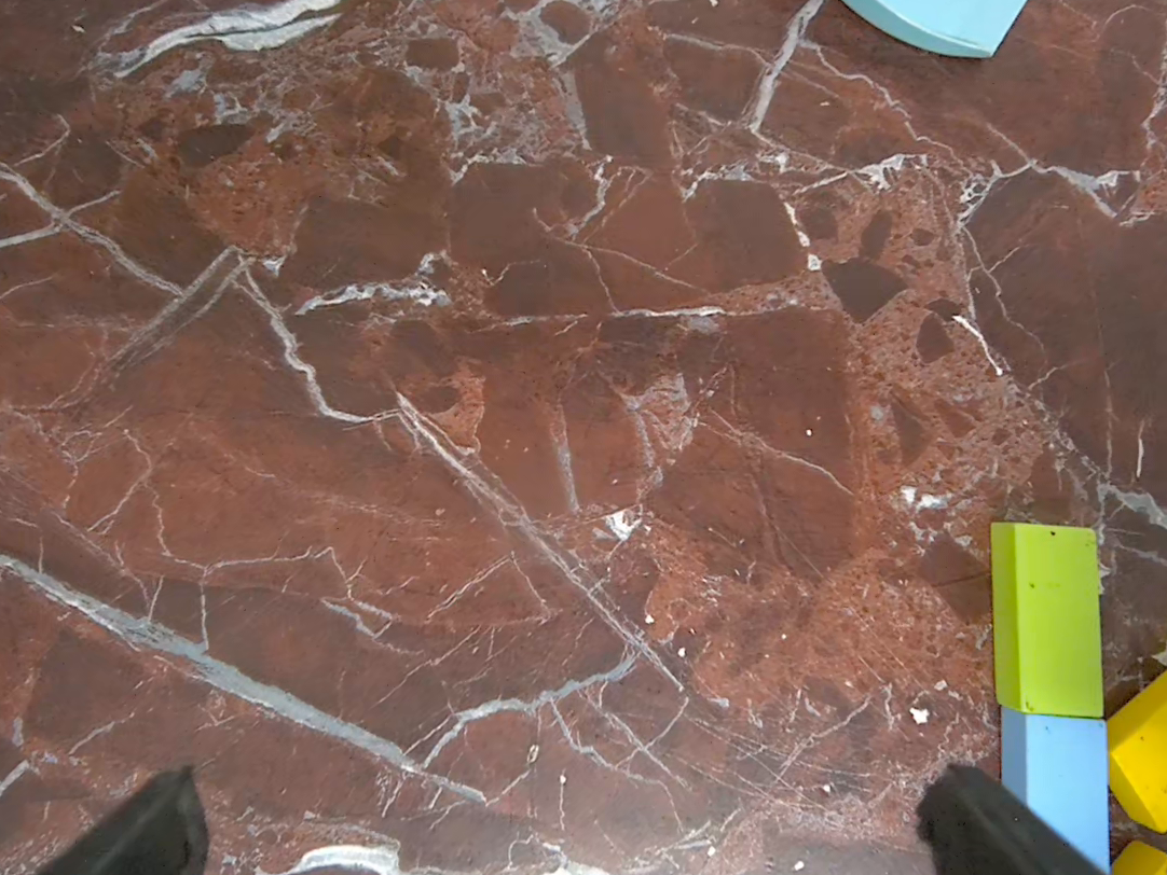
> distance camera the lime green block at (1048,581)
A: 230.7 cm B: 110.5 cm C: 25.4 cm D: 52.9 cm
C
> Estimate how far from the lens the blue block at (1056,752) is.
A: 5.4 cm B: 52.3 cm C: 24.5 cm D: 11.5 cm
C
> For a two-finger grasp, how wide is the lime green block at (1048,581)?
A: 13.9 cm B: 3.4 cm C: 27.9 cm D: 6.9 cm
B
